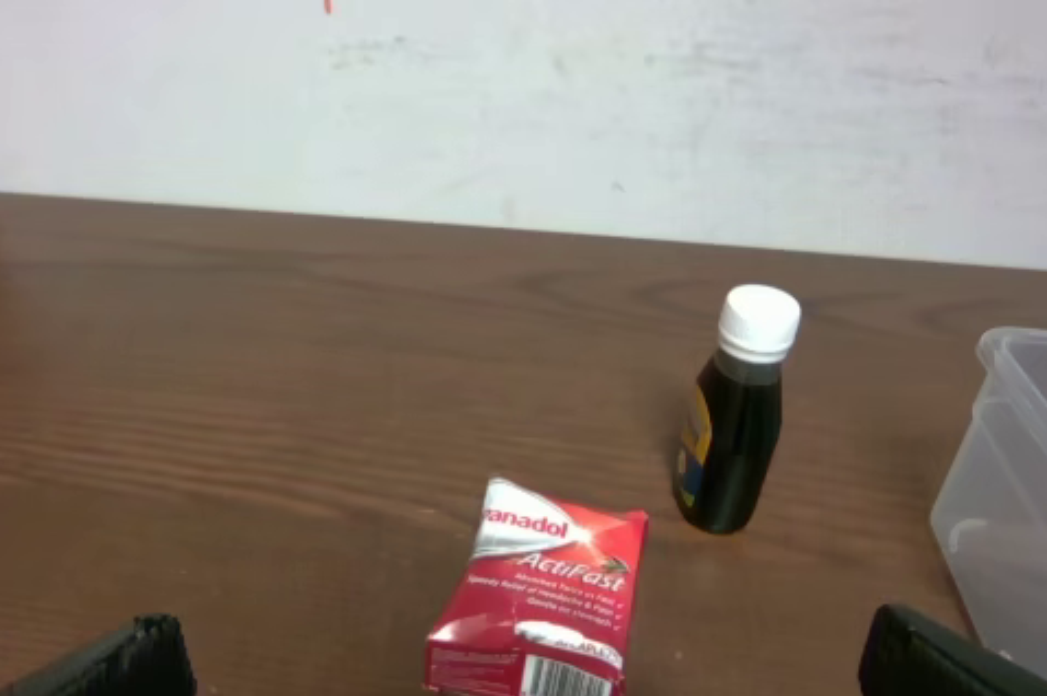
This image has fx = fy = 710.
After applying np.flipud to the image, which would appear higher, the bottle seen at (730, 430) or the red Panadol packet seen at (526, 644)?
The red Panadol packet
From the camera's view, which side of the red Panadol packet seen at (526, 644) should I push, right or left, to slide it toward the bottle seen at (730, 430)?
Left
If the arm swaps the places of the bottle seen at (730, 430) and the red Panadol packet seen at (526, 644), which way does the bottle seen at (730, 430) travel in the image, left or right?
Left
